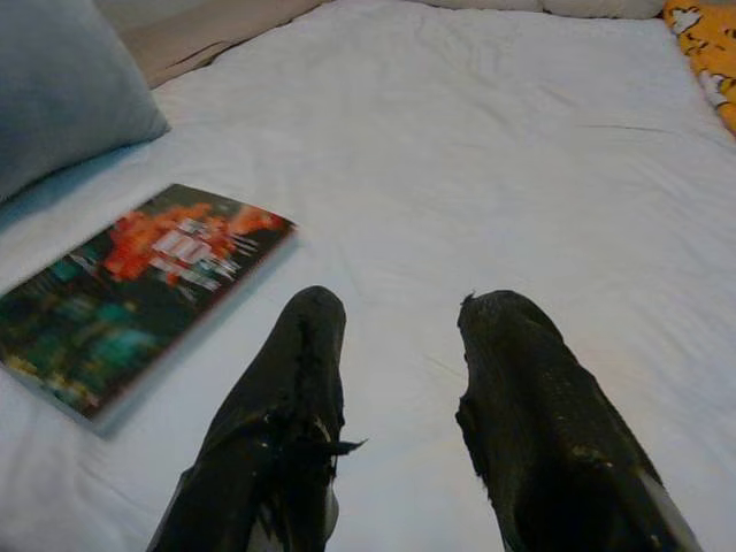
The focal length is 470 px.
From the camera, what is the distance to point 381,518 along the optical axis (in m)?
0.231

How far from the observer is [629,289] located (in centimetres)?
35.9

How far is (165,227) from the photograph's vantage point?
38.0cm

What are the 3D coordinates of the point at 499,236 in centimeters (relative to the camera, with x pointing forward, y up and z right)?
(40.0, 3.2, 11.3)

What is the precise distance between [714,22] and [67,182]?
42.20 inches

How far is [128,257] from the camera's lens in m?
0.356

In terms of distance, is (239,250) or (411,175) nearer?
(239,250)

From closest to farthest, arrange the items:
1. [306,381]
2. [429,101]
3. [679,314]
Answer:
1. [306,381]
2. [679,314]
3. [429,101]

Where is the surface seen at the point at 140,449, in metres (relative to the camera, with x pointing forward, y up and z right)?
(0.253, -0.095, -0.123)

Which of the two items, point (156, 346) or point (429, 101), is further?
point (429, 101)

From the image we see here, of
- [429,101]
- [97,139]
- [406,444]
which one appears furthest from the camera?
[429,101]

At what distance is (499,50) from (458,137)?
335mm

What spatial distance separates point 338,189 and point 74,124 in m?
0.254

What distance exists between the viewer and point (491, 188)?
0.457 metres

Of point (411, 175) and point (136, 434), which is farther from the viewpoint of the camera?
point (411, 175)

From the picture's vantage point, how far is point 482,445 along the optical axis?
0.258 feet

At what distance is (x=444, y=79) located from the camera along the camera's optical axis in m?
0.662

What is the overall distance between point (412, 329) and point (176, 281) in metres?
0.171

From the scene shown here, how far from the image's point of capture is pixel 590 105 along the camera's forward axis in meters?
0.612

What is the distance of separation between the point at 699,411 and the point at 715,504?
0.057 m

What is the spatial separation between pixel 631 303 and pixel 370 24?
0.721 meters

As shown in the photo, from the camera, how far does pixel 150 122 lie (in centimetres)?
52.2

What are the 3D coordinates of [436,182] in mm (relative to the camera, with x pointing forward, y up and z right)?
(460, 90, 68)
